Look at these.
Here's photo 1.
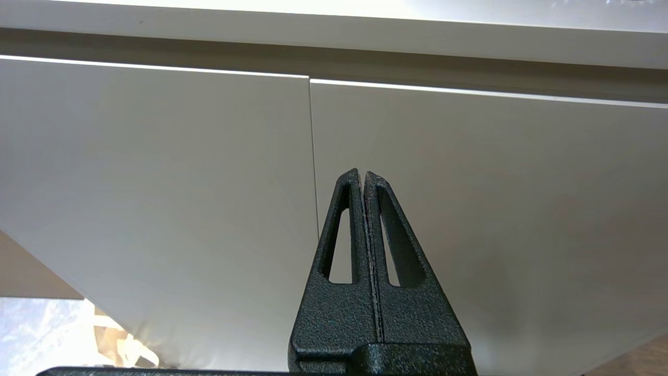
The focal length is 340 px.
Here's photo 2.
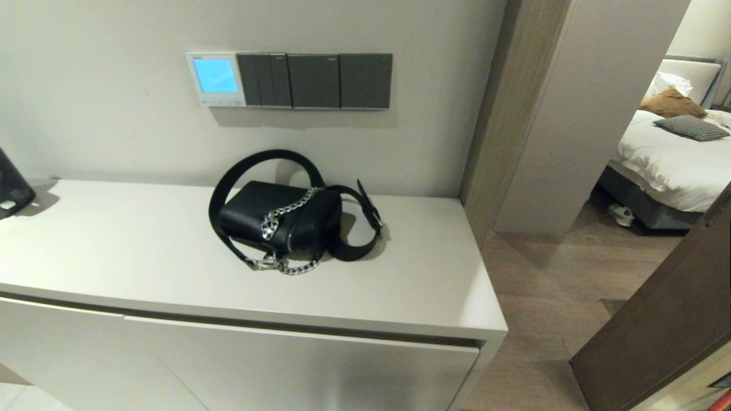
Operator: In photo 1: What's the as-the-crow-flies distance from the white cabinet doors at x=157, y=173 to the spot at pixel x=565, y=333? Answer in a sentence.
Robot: Going straight from the white cabinet doors at x=157, y=173 to the spot at pixel x=565, y=333 covers 595 millimeters.
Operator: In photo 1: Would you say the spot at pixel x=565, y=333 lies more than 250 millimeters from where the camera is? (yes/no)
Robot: yes
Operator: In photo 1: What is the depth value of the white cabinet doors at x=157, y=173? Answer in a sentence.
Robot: From where the picture was taken, the white cabinet doors at x=157, y=173 is about 361 millimeters away.
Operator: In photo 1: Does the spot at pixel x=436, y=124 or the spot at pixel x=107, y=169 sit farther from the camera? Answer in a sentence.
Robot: When the spot at pixel x=436, y=124 and the spot at pixel x=107, y=169 are compared by camera distance, the farther is the spot at pixel x=107, y=169.
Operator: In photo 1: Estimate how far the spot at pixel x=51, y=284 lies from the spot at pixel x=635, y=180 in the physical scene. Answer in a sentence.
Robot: The distance from the spot at pixel x=635, y=180 to the spot at pixel x=51, y=284 is 1337 millimeters.
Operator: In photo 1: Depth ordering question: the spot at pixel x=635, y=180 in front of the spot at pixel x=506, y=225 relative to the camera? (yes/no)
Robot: yes
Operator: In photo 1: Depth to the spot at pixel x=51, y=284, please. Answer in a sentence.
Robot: Seen from the camera, the spot at pixel x=51, y=284 lies at a depth of 998 millimeters.
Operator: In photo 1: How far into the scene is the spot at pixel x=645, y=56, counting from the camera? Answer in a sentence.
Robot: Measured from the camera, the spot at pixel x=645, y=56 is 221 millimeters away.
